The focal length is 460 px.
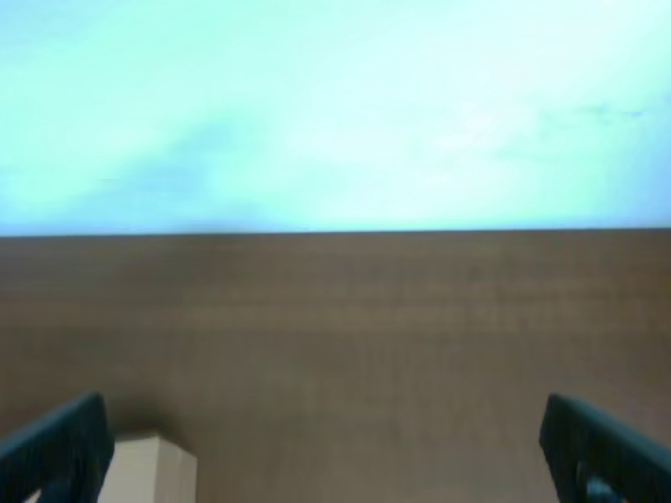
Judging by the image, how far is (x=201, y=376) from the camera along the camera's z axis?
51.6cm

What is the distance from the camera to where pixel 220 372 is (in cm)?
51.7

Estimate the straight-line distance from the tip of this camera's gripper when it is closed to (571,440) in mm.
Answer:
47

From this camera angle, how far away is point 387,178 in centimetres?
53.2

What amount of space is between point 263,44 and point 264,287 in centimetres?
29.2

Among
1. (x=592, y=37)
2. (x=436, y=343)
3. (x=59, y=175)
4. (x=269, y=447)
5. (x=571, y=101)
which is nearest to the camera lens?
(x=592, y=37)

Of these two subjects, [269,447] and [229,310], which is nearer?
[269,447]

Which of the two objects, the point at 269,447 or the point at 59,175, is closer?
the point at 269,447

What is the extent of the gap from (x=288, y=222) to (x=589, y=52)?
38.5 centimetres

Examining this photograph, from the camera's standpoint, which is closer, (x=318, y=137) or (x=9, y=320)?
(x=318, y=137)

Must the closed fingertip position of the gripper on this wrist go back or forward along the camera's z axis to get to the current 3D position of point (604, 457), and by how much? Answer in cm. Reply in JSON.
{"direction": "back", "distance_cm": 1.9}

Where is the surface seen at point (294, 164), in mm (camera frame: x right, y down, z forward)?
(-48, -100, 521)

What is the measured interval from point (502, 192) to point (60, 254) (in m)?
0.602

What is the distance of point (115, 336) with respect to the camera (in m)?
0.555

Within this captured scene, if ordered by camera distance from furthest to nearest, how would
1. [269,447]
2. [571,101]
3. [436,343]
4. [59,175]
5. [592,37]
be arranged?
[59,175] > [436,343] > [269,447] > [571,101] > [592,37]

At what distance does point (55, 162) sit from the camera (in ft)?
1.758

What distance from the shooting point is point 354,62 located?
1.332ft

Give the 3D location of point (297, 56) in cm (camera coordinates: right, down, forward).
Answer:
(-3.5, -17.5, 40.4)

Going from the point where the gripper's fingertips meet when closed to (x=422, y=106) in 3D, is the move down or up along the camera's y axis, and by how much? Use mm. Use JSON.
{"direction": "up", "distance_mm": 176}

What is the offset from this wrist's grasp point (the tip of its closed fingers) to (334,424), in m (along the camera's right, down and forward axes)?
(0.000, 0.146, 0.380)

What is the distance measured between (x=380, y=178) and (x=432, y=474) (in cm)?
31.9

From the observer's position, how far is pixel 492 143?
1.574 feet

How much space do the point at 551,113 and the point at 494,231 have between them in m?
0.181

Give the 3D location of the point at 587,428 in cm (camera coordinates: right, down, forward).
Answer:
(4.4, 3.1, 8.0)

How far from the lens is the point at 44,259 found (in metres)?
0.635

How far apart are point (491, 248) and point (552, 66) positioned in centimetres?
23.7

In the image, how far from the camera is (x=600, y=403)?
0.462 meters
